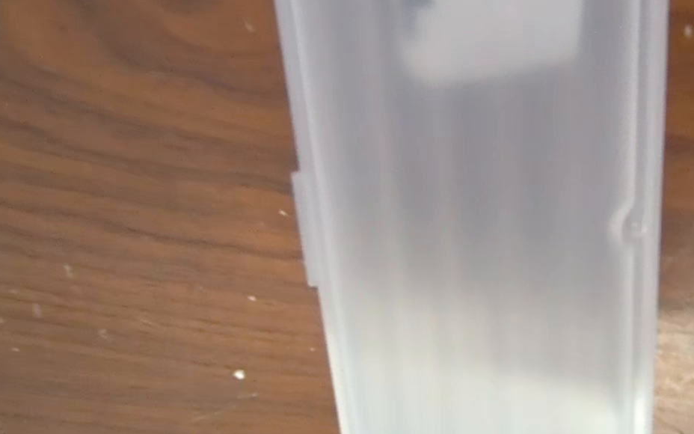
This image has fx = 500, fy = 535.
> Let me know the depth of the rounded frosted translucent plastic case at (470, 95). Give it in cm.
Approximately 11.3 cm.
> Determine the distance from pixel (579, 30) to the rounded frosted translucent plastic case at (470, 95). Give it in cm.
About 2.8 cm.
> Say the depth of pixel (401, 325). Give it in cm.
The camera is 13.9 cm from pixel (401, 325).
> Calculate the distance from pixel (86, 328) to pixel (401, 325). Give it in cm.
I'd say 9.8 cm.
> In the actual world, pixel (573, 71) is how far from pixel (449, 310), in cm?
About 6.5 cm.
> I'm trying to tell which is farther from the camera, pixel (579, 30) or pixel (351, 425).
I think pixel (351, 425).
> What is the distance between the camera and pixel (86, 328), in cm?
About 17.4 cm from the camera.
